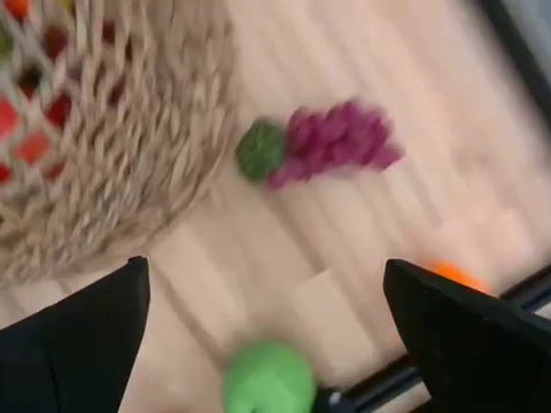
fingertip approach distance the green apple at x=268, y=378 (metres): 0.138
